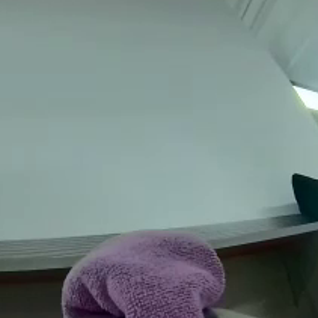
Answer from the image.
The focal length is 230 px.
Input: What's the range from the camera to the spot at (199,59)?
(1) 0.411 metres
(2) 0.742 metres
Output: 2
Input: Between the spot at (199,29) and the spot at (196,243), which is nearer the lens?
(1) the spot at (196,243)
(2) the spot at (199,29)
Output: 1
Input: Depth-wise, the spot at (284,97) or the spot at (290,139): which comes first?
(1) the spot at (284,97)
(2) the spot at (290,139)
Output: 2
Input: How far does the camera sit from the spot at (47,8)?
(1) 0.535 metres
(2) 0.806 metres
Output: 2
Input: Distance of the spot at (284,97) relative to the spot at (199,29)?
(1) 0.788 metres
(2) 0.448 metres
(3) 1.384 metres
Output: 2
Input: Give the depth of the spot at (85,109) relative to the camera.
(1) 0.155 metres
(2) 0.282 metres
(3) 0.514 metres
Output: 3
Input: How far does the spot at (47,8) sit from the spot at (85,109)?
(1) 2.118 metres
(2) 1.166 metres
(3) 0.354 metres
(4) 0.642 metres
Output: 4
